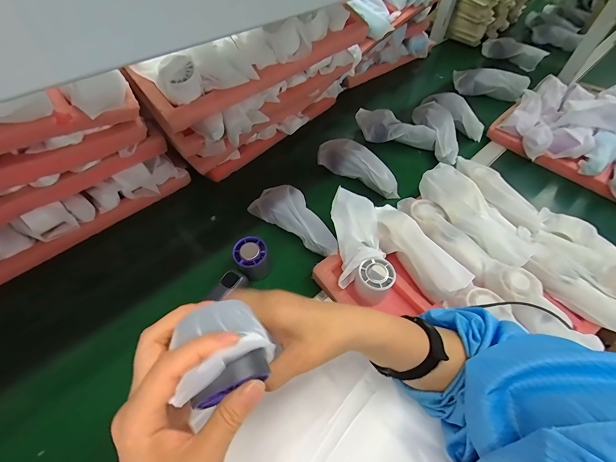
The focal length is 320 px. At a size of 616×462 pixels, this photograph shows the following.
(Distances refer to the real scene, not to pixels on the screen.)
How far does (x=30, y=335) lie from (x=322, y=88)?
761mm

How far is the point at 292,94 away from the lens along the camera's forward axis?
670mm

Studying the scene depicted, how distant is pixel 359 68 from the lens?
2.932ft

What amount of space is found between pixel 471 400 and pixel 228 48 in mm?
569

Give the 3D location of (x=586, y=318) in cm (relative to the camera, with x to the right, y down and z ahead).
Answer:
(41.1, 12.9, 47.3)

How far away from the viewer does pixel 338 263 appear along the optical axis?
50.6 cm

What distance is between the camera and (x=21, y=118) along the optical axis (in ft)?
1.237

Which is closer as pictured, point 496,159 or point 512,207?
point 512,207

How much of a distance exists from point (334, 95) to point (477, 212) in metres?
0.507

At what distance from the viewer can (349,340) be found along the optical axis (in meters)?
0.273

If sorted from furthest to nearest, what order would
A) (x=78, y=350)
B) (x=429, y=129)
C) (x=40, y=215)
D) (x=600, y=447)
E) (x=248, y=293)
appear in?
(x=429, y=129), (x=78, y=350), (x=40, y=215), (x=248, y=293), (x=600, y=447)

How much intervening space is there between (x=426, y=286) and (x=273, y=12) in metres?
1.103

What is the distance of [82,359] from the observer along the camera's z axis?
2.089 ft

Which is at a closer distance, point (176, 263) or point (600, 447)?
point (600, 447)

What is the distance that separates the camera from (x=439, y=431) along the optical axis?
0.360m

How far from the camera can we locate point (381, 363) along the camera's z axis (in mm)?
334

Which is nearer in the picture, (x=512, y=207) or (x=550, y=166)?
(x=512, y=207)

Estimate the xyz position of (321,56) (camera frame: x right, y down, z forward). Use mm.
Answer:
(26, -333, 611)

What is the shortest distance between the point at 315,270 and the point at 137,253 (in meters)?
0.419

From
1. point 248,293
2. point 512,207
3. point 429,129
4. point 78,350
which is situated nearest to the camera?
point 248,293

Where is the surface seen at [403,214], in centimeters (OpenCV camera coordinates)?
(15.9, -2.8, 53.3)

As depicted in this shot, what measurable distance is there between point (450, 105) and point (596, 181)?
35.3 centimetres

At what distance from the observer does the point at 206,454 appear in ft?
0.609
